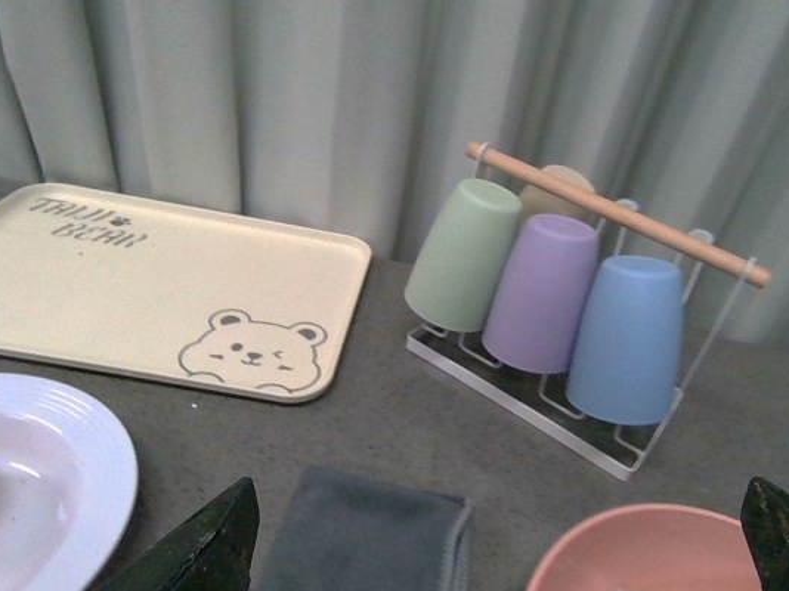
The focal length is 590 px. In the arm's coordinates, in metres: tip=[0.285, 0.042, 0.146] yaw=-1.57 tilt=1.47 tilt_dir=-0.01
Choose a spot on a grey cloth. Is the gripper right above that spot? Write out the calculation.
Grey cloth: at (359, 578)
Going straight down, the gripper lands: below the picture
Gap right in the picture ≈ -0.025 m
Gap up in the picture ≈ 0.144 m
Picture right, in the arm's axes = (cos(yaw), sin(yaw)) = (cos(-1.57), sin(-1.57)) = (0.001, -1.000)
Picture up, in the arm's axes = (-sin(yaw), cos(yaw)) = (1.000, 0.001)
Move = gap right * picture right + gap up * picture up = -0.025 * (0.001, -1.000) + 0.144 * (1.000, 0.001) = (0.144, 0.025) m
Goal = tip + move = (0.285, 0.042) + (0.144, 0.025) = (0.429, 0.067) m
Length of the move = sqrt(0.144^2 + 0.025^2) = 0.146 m
Lined up (within 0.02 m)? 0.146 >= 0.02, so no
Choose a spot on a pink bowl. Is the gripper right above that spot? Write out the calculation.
Pink bowl: at (633, 568)
Going straight down, the gripper lands: below the picture
Gap right in the picture ≈ 0.132 m
Gap up in the picture ≈ 0.138 m
Picture right, in the arm's axes = (cos(yaw), sin(yaw)) = (cos(-1.57), sin(-1.57)) = (0.001, -1.000)
Picture up, in the arm's axes = (-sin(yaw), cos(yaw)) = (1.000, 0.001)
Move = gap right * picture right + gap up * picture up = 0.132 * (0.001, -1.000) + 0.138 * (1.000, 0.001) = (0.138, -0.132) m
Goal = tip + move = (0.285, 0.042) + (0.138, -0.132) = (0.423, -0.090) m
Length of the move = sqrt(0.138^2 + (-0.132)^2) = 0.191 m
Lined up (within 0.02 m)? 0.191 >= 0.02, so no
